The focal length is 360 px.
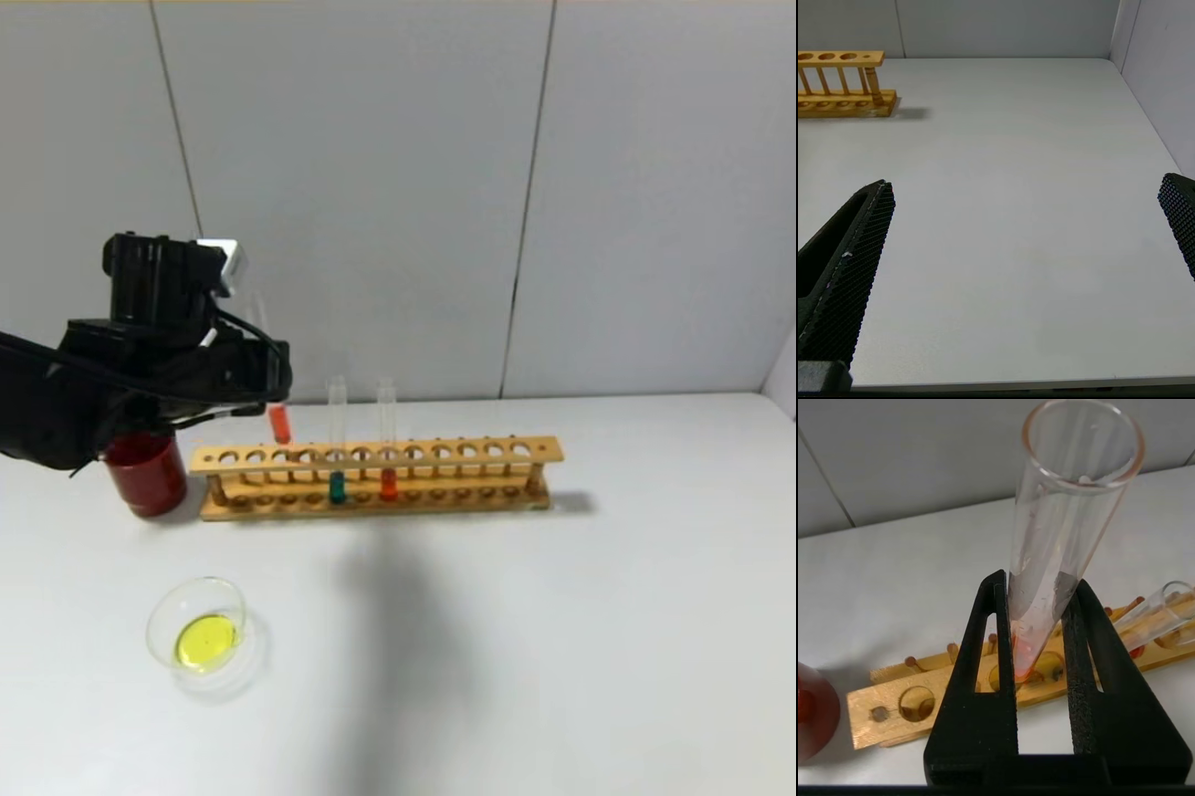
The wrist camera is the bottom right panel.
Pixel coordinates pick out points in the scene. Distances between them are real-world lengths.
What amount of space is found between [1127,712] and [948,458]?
304 mm

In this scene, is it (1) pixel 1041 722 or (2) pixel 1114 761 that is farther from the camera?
(1) pixel 1041 722

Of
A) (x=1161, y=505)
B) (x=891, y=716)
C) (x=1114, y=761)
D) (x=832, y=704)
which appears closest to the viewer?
(x=1114, y=761)

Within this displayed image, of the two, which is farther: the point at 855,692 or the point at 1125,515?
the point at 1125,515

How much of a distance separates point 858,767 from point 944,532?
0.231 m

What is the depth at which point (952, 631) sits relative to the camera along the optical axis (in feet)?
1.101

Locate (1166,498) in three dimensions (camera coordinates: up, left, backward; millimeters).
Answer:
(114, -198, -405)

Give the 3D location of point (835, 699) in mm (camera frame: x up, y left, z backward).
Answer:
(-85, 134, -298)

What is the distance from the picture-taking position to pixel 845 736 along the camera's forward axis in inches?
11.74

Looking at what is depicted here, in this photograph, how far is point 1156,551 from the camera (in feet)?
1.238

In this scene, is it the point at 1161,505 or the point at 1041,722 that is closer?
the point at 1041,722

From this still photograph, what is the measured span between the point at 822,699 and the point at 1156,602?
0.789 feet

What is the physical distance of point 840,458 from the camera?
0.299 m

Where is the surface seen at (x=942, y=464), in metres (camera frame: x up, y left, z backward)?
(0.125, 0.051, -0.334)

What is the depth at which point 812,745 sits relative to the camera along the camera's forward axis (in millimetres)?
266

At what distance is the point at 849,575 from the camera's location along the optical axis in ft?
1.161

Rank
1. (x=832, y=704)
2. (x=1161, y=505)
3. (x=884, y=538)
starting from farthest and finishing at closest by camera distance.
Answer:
(x=1161, y=505), (x=884, y=538), (x=832, y=704)

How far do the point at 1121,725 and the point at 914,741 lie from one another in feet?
0.856

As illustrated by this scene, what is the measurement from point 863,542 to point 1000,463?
162mm

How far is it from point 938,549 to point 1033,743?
20.7 cm

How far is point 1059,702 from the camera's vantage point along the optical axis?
315 mm

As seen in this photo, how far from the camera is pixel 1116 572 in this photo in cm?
36.5

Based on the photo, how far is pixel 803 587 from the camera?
34.8 cm
